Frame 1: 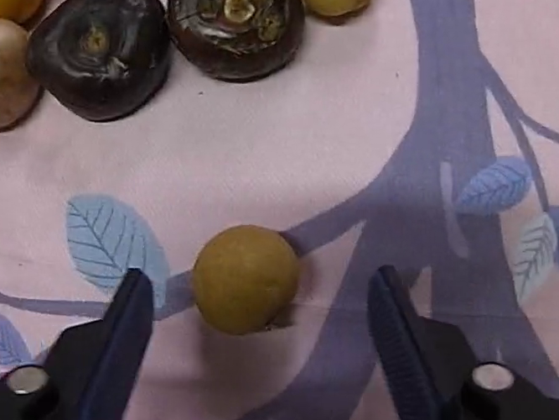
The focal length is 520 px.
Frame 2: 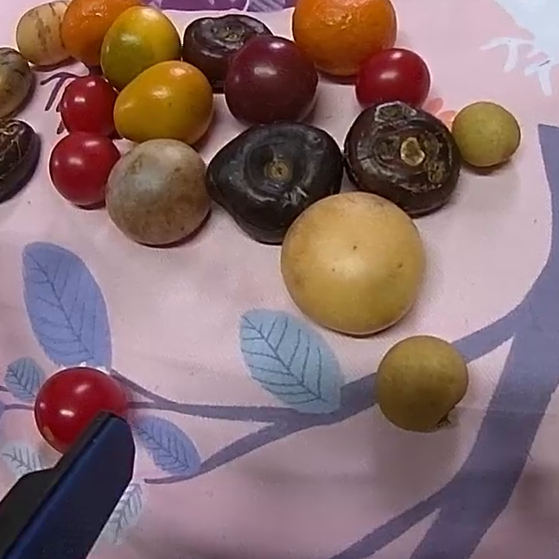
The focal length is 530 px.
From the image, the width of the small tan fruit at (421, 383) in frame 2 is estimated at 3 centimeters.
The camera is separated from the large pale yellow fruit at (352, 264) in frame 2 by 16 centimeters.
